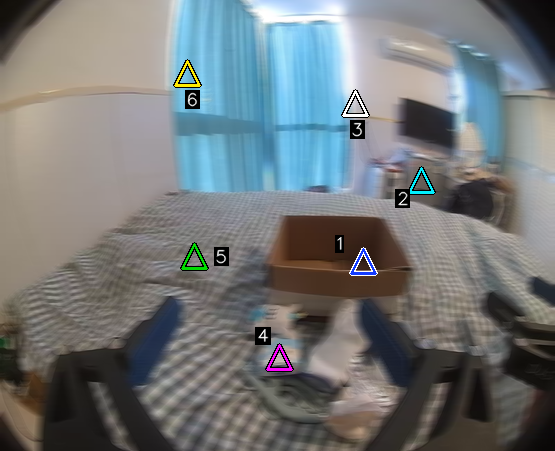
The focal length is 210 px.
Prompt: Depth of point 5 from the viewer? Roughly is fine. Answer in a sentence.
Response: It's about 0.5 m away.

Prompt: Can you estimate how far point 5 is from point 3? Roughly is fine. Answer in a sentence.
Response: My estimate is 2.3 m.

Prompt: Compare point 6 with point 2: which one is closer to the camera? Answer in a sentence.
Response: I'd say point 6.

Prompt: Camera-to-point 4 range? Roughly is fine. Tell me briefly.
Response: 0.2 m, roughly.

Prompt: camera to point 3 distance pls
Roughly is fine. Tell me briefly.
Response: 1.8 m, roughly.

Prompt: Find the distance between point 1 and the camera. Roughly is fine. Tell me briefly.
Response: Roughly 0.5 m from the viewpoint.

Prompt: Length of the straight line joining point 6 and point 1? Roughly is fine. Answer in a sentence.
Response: They're about 1.2 m apart.

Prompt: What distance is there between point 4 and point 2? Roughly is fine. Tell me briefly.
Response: Roughly 2.1 m in a straight line.

